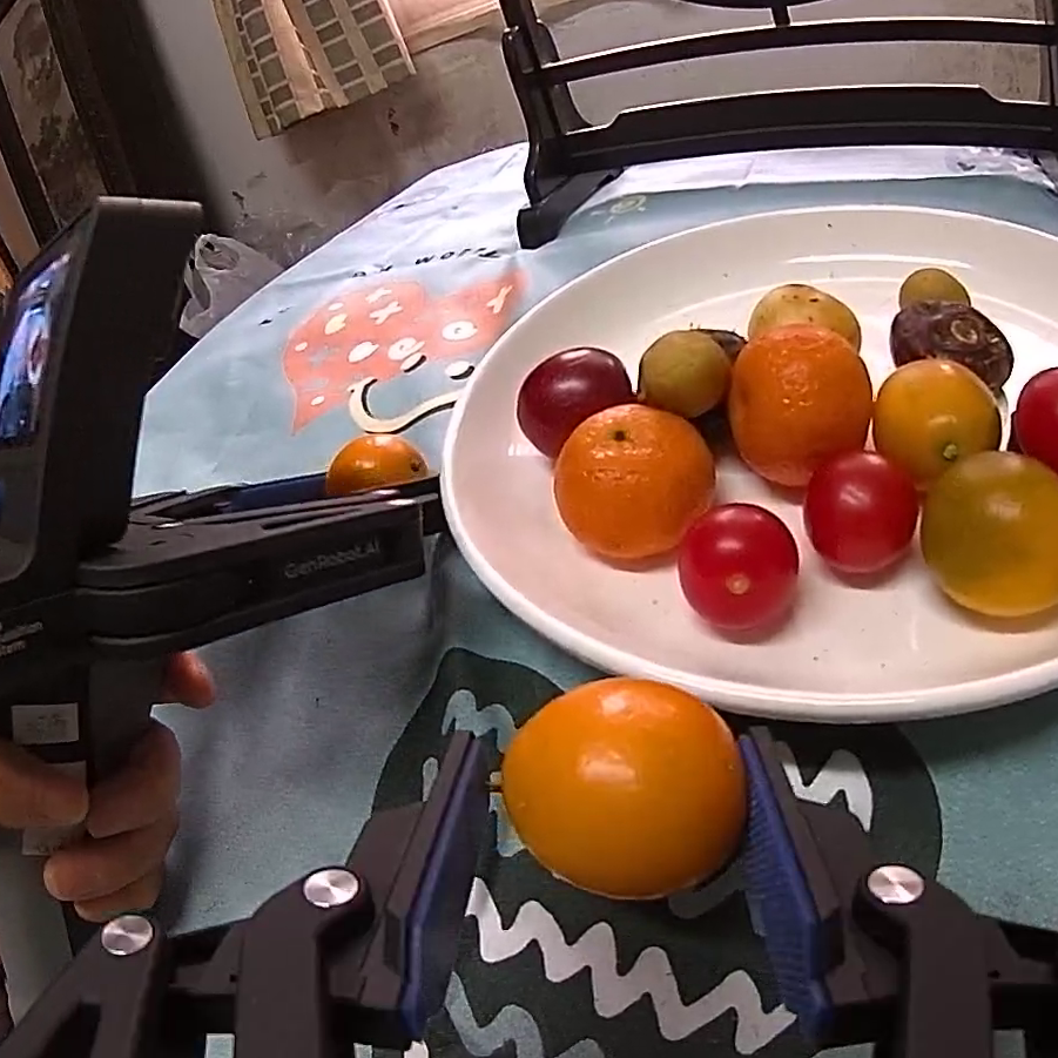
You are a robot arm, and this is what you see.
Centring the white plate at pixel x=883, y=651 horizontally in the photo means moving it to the left.
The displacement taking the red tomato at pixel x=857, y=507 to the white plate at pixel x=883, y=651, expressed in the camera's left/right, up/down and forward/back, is 0.6 cm to the right, 3.4 cm down and 0.2 cm back.
